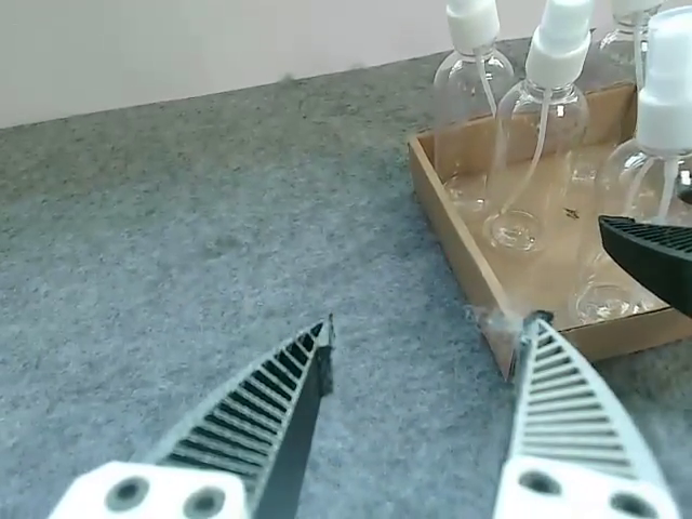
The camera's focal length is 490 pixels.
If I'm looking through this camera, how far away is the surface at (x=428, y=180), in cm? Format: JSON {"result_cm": 27}
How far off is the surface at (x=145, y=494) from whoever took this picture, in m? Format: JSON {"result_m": 0.07}
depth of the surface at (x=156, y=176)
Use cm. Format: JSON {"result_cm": 38}
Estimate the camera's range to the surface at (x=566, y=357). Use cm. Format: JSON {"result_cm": 10}
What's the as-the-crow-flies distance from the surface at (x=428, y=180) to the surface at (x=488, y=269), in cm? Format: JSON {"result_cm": 7}
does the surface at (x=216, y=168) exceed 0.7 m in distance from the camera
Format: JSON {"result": false}
